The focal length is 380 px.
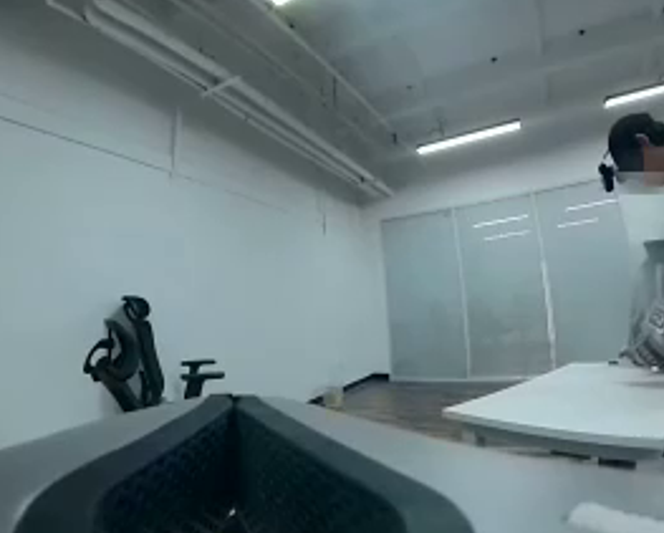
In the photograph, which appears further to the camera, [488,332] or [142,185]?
[488,332]

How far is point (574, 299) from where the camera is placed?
900.7 centimetres

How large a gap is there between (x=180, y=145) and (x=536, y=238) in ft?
28.12

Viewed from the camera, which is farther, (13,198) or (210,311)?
(210,311)

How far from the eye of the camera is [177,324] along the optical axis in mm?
5120

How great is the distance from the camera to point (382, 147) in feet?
34.94

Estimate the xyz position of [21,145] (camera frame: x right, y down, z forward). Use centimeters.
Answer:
(-343.7, -133.6, 323.3)

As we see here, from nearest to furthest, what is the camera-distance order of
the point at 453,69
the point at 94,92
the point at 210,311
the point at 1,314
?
the point at 1,314
the point at 94,92
the point at 210,311
the point at 453,69

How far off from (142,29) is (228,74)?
1.41 m

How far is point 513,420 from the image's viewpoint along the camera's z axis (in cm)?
190.6

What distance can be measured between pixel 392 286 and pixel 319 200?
354.8 centimetres

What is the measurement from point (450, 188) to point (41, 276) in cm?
985.7

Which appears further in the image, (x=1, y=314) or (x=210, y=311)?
(x=210, y=311)

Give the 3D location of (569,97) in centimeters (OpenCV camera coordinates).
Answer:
(621.6, -407.2, 886.4)

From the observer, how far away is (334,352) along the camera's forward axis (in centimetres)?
904.4

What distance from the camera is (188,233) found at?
5.45 m

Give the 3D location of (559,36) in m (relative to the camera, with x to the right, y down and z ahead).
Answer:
(5.082, -4.664, 7.092)

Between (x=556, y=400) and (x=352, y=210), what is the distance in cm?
913.1

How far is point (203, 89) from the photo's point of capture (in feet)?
16.25

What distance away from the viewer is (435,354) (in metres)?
10.58

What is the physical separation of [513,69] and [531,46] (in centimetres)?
67.3

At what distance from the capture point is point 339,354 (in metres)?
9.22

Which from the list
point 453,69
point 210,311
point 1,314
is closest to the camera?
point 1,314
